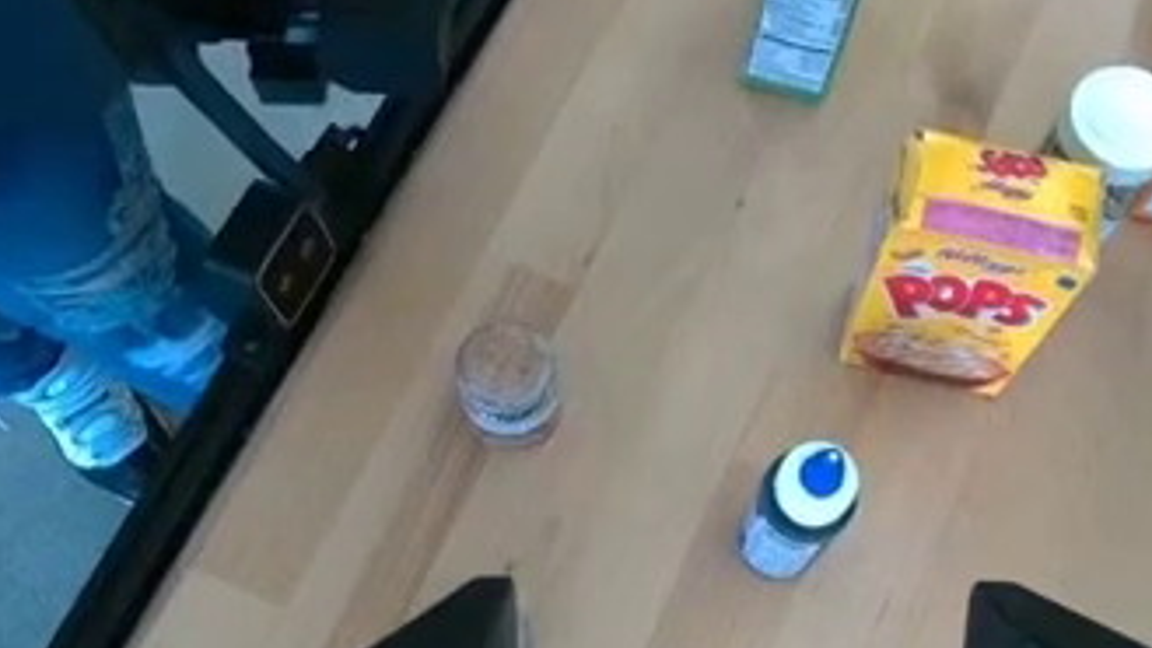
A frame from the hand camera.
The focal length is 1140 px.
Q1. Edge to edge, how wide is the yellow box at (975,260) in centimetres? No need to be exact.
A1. 7 centimeters

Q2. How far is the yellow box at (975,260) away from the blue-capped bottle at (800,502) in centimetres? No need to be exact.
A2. 11 centimeters

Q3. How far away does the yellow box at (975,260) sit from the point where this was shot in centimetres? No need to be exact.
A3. 40 centimeters

